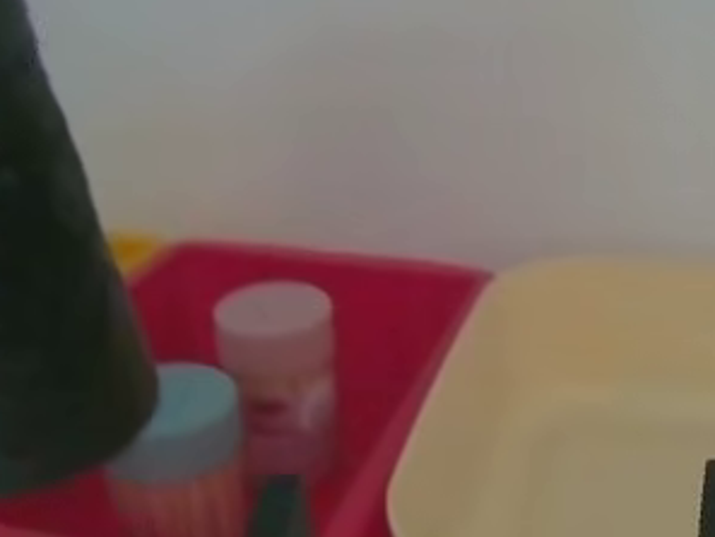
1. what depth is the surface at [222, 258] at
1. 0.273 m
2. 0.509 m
2. 0.509 m
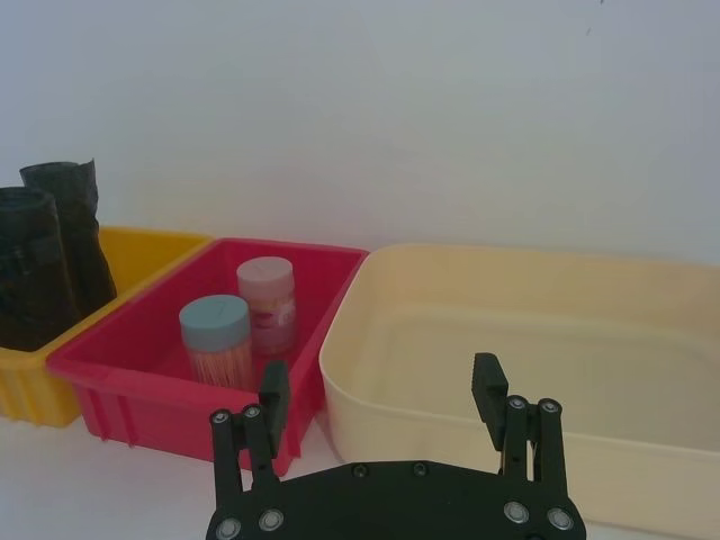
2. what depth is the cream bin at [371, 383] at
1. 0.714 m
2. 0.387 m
2. 0.387 m
